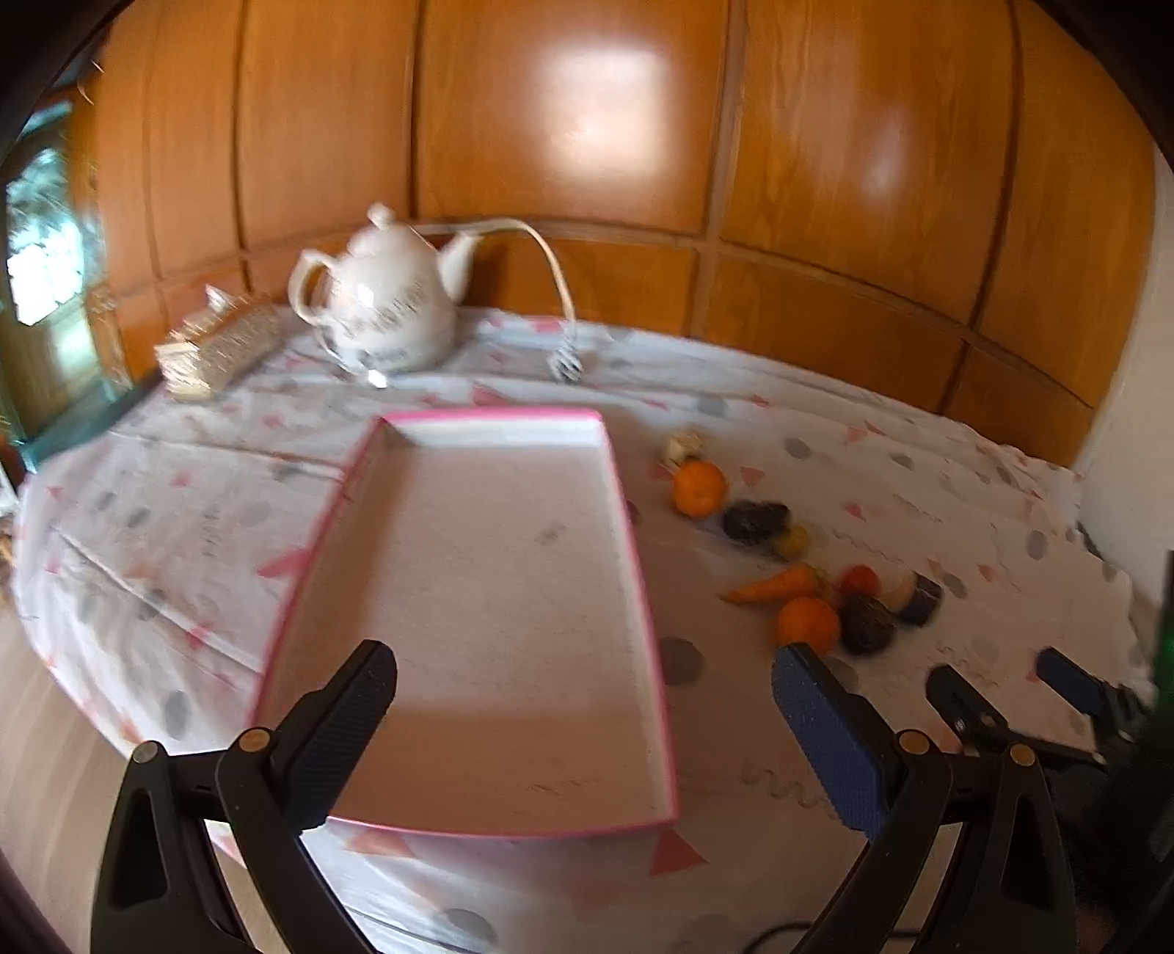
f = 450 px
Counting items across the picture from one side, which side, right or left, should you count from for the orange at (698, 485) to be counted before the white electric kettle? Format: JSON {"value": "right"}
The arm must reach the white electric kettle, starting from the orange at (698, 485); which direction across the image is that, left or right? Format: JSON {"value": "left"}
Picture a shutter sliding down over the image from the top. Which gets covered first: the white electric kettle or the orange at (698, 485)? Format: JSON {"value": "the white electric kettle"}
